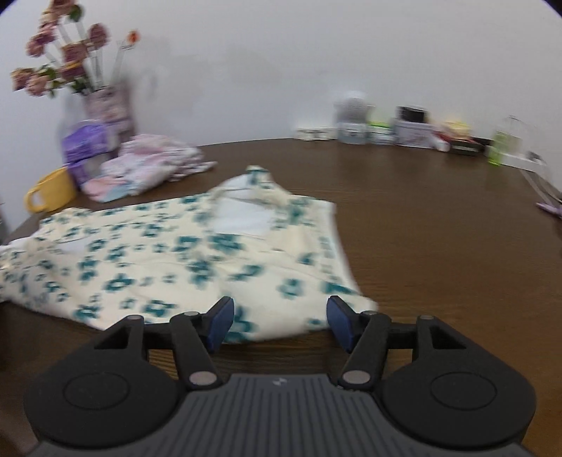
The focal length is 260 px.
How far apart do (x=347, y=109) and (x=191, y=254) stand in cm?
50.0

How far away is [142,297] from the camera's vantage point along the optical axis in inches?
8.57

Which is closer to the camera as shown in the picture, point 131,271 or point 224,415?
point 224,415

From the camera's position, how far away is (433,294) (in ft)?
0.664

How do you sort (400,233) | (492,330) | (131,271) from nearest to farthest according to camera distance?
1. (492,330)
2. (131,271)
3. (400,233)

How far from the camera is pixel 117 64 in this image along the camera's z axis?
0.552 m

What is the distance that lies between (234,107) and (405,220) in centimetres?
54.5

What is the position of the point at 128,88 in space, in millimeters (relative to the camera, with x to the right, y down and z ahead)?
(-464, -455, 602)

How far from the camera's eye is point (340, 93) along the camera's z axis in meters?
0.590

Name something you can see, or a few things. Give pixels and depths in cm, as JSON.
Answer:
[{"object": "table", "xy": [439, 246], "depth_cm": 25.7}, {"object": "dress", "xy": [175, 260], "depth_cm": 26.2}]

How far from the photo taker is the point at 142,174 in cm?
42.3

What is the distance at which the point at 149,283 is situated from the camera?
0.764 ft

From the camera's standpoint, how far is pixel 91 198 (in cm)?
46.1

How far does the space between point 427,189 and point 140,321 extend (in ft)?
1.394

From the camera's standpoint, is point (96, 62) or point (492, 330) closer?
point (492, 330)

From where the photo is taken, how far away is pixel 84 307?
0.658 ft

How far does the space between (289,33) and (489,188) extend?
0.577m

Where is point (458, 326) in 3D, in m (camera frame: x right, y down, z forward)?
(0.145, 0.072, 0.170)
